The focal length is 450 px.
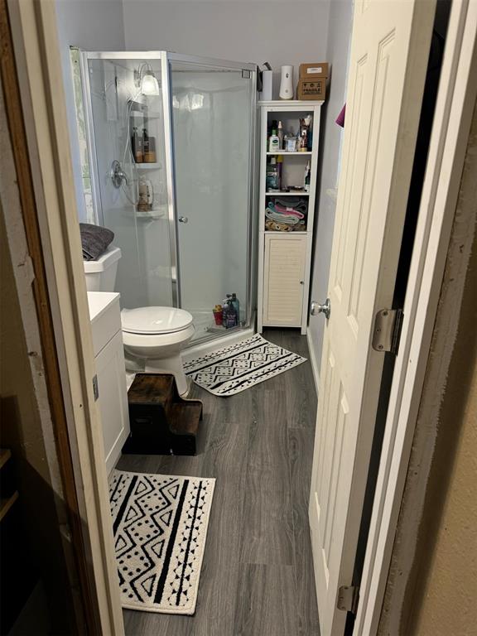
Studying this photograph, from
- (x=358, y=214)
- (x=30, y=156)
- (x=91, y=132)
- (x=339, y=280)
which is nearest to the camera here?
(x=30, y=156)

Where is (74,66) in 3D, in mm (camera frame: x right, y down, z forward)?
(-911, -1393, 2498)

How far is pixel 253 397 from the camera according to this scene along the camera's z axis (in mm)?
2680

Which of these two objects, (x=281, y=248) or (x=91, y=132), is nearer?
(x=91, y=132)

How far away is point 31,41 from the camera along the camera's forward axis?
69 centimetres

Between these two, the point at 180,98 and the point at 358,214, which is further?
the point at 180,98

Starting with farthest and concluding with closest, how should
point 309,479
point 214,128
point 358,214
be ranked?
point 214,128 > point 309,479 > point 358,214

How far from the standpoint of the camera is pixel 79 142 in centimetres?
260

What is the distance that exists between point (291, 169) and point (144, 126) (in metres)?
1.23

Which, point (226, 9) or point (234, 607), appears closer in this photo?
point (234, 607)

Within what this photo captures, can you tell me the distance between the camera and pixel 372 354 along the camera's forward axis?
3.06 ft

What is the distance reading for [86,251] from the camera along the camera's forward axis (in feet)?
6.81

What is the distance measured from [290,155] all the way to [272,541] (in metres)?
2.64

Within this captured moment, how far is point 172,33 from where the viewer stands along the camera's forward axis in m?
3.38

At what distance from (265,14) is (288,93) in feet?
2.19

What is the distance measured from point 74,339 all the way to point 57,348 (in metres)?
0.04

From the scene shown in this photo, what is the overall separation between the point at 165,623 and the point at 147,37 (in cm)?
369

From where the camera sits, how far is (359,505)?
1.07 meters

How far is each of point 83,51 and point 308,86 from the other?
1.43 m

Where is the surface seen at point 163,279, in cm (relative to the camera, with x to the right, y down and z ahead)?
(-52, -27, 312)

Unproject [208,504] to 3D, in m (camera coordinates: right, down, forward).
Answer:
(-0.13, 0.78, 1.88)

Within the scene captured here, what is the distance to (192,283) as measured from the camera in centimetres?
343

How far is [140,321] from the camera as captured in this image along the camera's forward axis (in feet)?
8.20
